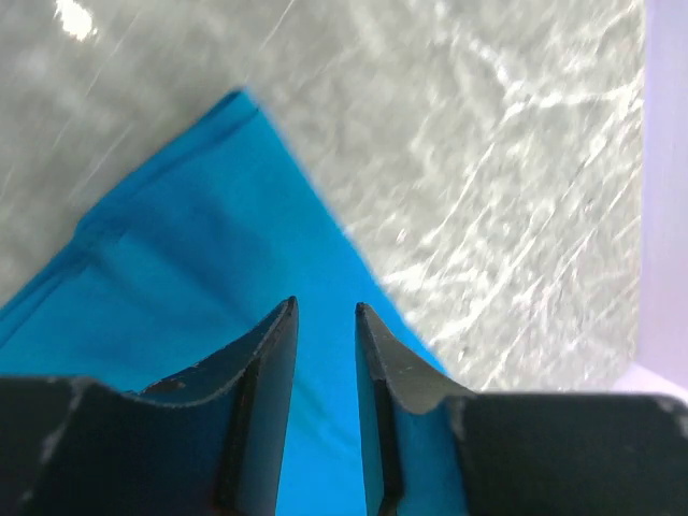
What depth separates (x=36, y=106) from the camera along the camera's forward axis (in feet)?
0.469

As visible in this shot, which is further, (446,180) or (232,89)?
(446,180)

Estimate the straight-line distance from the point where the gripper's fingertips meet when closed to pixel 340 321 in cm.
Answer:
12.7

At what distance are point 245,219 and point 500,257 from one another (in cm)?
24.2

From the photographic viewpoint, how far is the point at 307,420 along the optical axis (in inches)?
11.80

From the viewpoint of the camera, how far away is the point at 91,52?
0.145 m

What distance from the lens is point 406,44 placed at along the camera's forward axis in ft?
0.710

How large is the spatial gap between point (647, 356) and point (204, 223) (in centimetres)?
92.4

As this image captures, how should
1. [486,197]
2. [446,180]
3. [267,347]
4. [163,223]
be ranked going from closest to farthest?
1. [267,347]
2. [163,223]
3. [446,180]
4. [486,197]

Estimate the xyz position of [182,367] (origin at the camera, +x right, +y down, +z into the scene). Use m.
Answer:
(-0.085, 0.056, 0.221)

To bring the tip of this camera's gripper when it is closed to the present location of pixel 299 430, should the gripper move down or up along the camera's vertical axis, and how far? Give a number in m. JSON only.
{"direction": "down", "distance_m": 0.104}

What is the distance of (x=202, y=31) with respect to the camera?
0.161 meters

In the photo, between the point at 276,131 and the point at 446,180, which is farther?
the point at 446,180

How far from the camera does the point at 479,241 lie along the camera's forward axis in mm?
334

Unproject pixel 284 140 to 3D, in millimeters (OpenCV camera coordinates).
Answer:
(-28, -58, 201)

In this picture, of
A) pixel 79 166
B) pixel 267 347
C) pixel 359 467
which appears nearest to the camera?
pixel 267 347

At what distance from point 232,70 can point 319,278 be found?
121 millimetres

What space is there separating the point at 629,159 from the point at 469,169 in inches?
9.88

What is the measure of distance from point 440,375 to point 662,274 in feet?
2.156

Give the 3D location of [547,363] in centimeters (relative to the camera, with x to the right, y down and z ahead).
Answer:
(27.0, 13.6, 55.0)

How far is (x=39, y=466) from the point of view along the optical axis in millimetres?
30

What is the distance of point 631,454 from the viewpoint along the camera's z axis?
30 mm

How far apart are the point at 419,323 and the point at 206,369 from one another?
0.872 feet

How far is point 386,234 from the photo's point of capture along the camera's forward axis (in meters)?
0.269

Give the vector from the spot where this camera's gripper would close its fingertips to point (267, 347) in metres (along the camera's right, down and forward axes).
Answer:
(-0.012, 0.003, -0.050)

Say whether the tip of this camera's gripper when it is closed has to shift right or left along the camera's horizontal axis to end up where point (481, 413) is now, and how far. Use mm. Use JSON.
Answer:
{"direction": "right", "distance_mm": 17}
